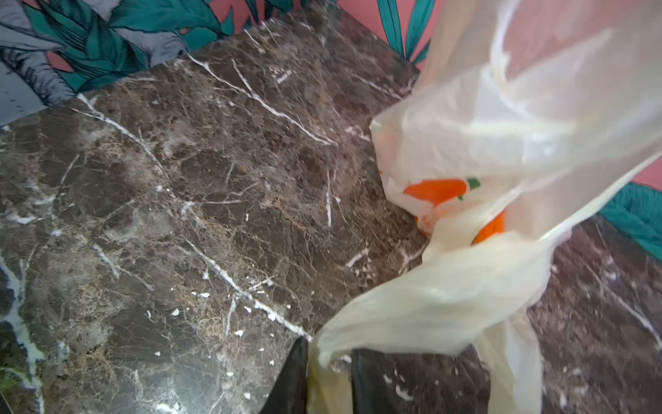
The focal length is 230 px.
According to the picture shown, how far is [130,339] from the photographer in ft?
0.755

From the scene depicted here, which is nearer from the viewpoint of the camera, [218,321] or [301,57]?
[218,321]

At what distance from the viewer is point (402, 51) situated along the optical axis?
0.521 m

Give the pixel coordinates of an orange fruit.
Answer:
[493,227]

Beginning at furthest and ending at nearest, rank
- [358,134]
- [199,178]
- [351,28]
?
[351,28] > [358,134] > [199,178]

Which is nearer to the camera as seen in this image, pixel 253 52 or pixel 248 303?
pixel 248 303

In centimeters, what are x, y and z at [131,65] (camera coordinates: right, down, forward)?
(-33.5, -23.4, 39.4)

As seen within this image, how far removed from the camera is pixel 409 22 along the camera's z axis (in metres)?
0.482

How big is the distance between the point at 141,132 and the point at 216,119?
0.097 meters

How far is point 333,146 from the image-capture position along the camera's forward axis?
0.370 metres

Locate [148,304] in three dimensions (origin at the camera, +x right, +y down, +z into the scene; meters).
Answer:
(-0.189, 0.090, 0.244)

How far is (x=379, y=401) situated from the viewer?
0.203ft

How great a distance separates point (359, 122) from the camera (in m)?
0.401

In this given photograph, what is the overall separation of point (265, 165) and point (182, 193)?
0.111m

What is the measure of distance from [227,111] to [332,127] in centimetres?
16.6

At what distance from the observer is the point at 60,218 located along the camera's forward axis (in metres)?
0.260

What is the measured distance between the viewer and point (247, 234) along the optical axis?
291mm

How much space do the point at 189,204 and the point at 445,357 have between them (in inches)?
14.20
